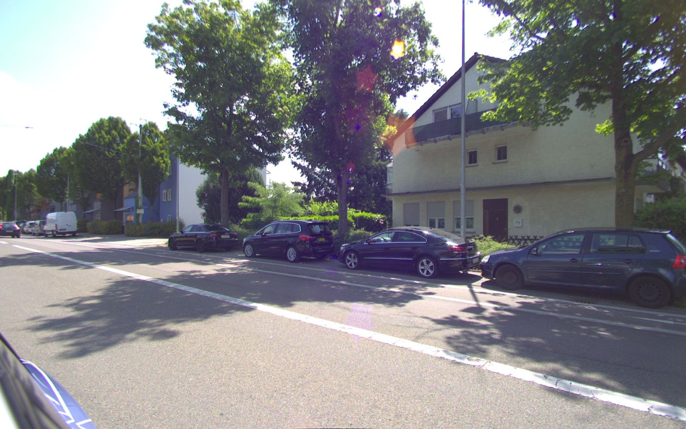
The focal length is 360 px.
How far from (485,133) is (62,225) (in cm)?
4149

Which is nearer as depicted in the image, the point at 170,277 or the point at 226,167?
the point at 170,277

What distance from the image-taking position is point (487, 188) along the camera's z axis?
692 inches

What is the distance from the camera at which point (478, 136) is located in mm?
18421

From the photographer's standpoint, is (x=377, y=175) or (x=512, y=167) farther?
(x=377, y=175)

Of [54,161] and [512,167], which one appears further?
[54,161]

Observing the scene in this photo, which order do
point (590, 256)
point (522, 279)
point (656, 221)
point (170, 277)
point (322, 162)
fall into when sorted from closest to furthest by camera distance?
1. point (590, 256)
2. point (522, 279)
3. point (170, 277)
4. point (656, 221)
5. point (322, 162)

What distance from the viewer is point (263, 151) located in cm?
2254

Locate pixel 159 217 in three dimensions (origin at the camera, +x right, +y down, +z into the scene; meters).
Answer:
(-19.83, 0.45, 39.71)

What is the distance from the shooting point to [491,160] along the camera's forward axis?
1872 cm

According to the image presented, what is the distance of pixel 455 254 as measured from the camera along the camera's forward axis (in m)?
9.62

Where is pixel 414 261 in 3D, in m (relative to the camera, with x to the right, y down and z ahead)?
(2.20, 1.34, 10.27)

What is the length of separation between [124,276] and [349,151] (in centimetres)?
923

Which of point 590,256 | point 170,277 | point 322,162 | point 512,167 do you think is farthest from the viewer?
point 512,167

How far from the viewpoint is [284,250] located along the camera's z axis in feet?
45.4

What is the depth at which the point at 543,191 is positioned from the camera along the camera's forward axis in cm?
1681

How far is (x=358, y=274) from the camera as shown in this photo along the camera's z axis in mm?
11018

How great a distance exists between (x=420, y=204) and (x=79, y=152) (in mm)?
40520

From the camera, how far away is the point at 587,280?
7437 mm

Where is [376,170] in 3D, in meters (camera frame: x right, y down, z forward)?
(4.06, -4.30, 37.19)

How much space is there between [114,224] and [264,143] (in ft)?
92.4

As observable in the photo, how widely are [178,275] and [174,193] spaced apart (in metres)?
30.8

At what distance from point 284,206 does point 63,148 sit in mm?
49931
